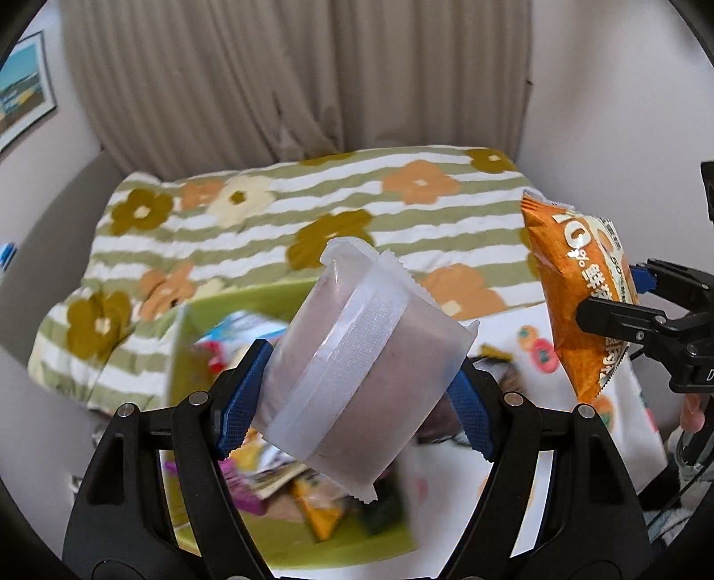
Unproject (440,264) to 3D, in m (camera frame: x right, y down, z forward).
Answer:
(0.249, -0.030, 0.776)

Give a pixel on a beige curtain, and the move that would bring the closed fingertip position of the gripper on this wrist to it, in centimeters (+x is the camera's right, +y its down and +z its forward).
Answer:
[268, 76], offset (-36.6, -87.9, 77.6)

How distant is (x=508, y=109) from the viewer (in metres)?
1.000

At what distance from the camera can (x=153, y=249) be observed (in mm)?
837

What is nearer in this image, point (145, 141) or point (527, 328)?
point (527, 328)

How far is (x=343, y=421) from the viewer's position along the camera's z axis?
0.093 metres

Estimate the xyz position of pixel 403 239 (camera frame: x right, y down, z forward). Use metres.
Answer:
(0.153, -0.111, 0.849)

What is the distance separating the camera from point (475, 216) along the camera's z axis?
0.891 metres

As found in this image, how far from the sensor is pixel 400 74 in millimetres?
935

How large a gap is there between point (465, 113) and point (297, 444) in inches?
53.97

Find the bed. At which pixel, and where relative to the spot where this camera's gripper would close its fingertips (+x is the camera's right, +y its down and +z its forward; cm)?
[268,214], offset (-32.2, -26.0, 85.0)

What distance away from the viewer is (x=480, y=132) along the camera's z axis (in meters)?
1.119

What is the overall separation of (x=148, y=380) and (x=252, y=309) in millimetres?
537

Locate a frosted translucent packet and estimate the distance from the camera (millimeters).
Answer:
(357, 357), 94 millimeters

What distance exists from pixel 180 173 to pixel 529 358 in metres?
1.581

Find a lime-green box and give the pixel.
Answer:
(286, 549)

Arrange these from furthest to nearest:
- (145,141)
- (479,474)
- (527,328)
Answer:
(145,141) > (527,328) > (479,474)

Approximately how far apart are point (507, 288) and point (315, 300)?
2.402 feet

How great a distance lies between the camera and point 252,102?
97.9 centimetres

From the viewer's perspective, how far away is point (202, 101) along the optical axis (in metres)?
0.913

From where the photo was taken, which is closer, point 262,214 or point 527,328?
point 527,328
